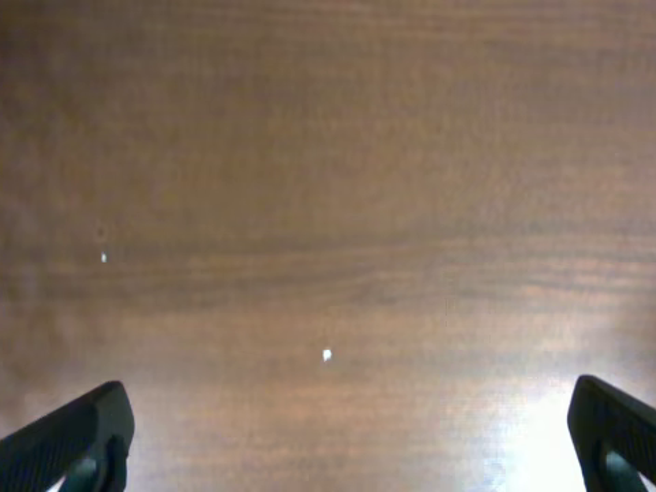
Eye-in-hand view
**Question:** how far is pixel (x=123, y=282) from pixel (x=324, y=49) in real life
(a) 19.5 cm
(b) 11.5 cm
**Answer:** (a)

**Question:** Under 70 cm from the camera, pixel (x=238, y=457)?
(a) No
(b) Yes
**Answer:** (b)

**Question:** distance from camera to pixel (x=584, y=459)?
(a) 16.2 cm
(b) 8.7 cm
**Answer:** (b)

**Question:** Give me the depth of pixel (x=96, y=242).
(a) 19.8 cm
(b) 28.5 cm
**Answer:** (b)

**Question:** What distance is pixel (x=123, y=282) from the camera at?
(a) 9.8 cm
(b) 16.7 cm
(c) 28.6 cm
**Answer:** (c)

